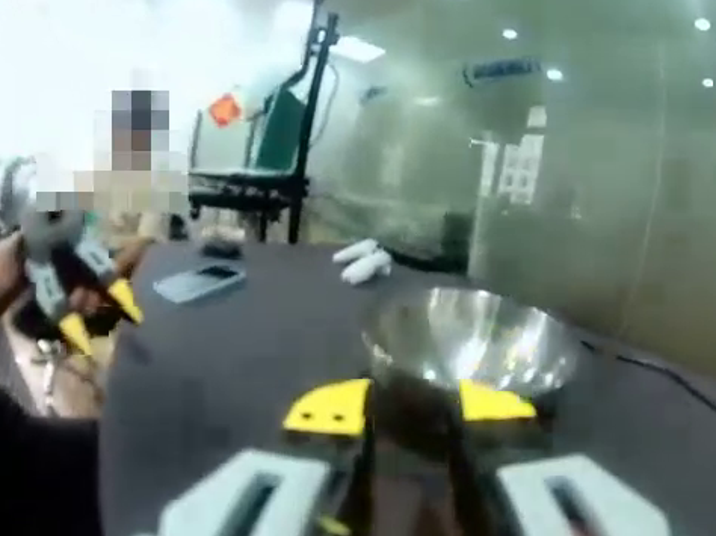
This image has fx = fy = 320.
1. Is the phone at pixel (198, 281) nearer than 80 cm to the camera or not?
yep
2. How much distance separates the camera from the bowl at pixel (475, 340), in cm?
~31.1 cm
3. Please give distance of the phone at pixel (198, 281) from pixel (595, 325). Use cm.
~69.9 cm
